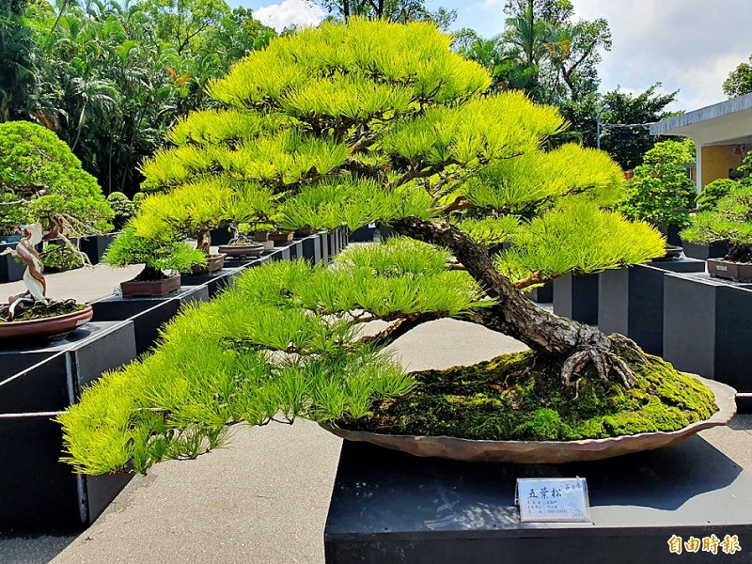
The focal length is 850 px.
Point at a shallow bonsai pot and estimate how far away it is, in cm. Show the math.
Pixel: (545, 446)
Endpoints: (322, 427), (734, 413)
Size in the image = sqrt((734 - 322)^2 + (427 - 413)^2) = 412 px
Actual size ≈ 83.0 cm
Depth = focal length * actual size / size in the image = 850 * 83.0 / 412 = 171.2 cm
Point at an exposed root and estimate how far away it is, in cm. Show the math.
Pixel: (601, 361)
Endpoints: (561, 367), (642, 353)
Size in the image = sqrt((642 - 561)^2 + (367 - 353)^2) = 82 px
Actual size ≈ 18.2 cm
Depth = focal length * actual size / size in the image = 850 * 18.2 / 82 = 188.7 cm
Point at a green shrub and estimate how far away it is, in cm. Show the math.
Pixel: (662, 186)
Endpoints: (648, 221), (680, 142)
Size in the image = sqrt((680 - 648)^2 + (221 - 142)^2) = 85 px
Actual size ≈ 46.1 cm
Depth = focal length * actual size / size in the image = 850 * 46.1 / 85 = 461.0 cm
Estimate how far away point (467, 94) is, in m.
1.822
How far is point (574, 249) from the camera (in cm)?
183.0
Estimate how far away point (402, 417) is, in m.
1.795
